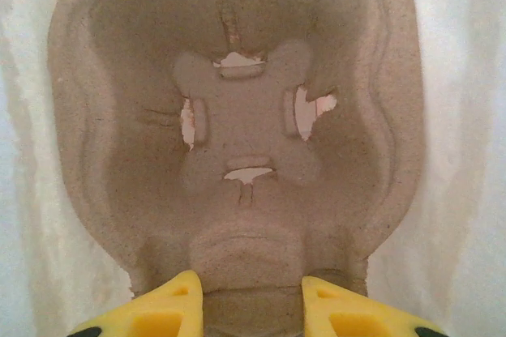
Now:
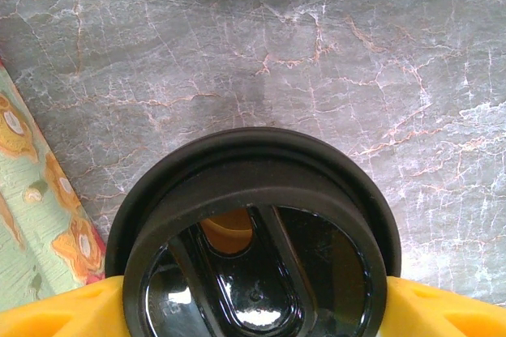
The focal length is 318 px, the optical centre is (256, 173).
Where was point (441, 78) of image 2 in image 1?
out of view
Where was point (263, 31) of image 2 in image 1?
out of view
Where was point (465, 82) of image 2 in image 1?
out of view
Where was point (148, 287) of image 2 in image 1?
moved
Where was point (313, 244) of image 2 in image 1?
moved
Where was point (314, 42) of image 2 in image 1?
out of view
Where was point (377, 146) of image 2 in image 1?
out of view
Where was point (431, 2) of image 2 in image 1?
out of view
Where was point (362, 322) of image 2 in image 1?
moved
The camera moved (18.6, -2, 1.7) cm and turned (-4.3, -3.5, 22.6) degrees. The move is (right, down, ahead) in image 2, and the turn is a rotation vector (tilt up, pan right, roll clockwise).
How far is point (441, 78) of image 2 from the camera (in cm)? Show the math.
In image 1: out of view, so can't triangulate
Estimated depth ~ 19.5 cm
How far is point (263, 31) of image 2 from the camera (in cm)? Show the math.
In image 1: out of view, so can't triangulate
Estimated depth ~ 18.3 cm
